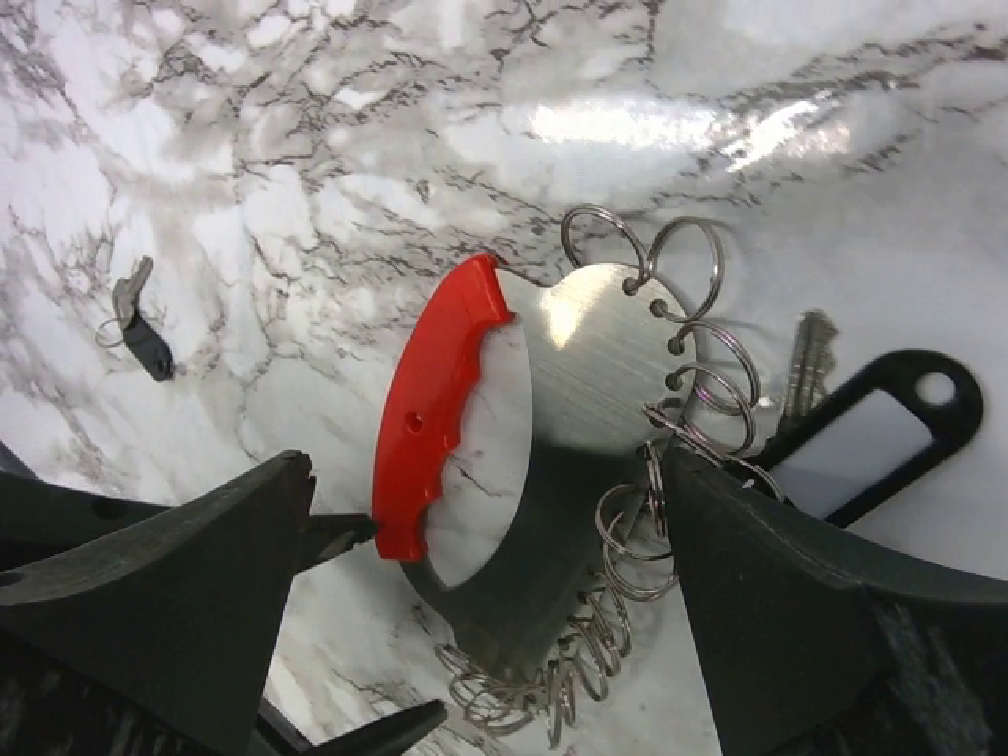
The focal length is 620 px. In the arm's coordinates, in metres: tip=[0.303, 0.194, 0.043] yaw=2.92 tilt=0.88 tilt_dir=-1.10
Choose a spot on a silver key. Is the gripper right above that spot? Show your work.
Silver key: pixel (813, 361)
Going straight down, the gripper lands at: (552, 431)
Error right in the image ≈ 0.065 m
Error up in the image ≈ 0.027 m
Image right, in the arm's axes = (cos(yaw), sin(yaw)) = (cos(2.92), sin(2.92)) = (-0.976, 0.220)
Image up, in the arm's axes = (-sin(yaw), cos(yaw)) = (-0.220, -0.976)
Move = error right · image right + error up · image up = 0.065 · (-0.976, 0.220) + 0.027 · (-0.220, -0.976) = (-0.069, -0.012) m
Goal = tip + move = (0.303, 0.194) + (-0.069, -0.012) = (0.234, 0.182) m
Length of the move = √((-0.069)² + (-0.012)²) = 0.070 m
Lined up (within 0.02 m)? 0.070 ≥ 0.02, so no
